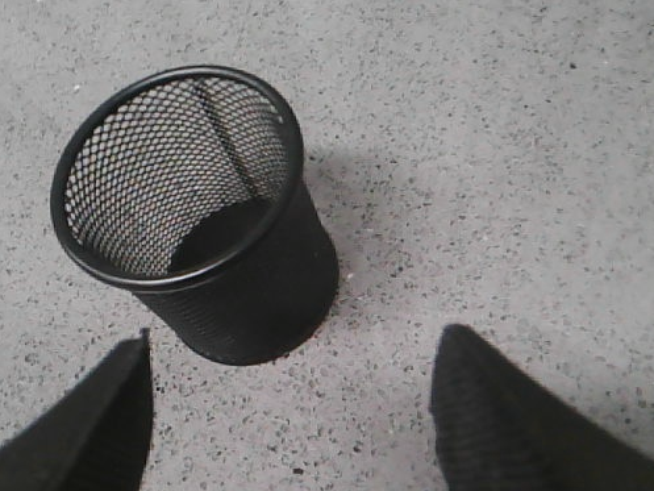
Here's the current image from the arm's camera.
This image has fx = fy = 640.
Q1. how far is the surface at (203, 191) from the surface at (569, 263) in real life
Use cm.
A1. roughly 16.1 centimeters

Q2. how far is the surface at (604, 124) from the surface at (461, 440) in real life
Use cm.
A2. roughly 23.8 centimeters

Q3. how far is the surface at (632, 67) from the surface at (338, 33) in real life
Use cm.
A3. roughly 14.8 centimeters

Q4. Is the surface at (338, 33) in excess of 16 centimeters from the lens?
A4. yes

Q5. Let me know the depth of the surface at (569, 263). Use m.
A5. roughly 0.272 meters

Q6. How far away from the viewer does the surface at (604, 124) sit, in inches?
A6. roughly 11.8 inches

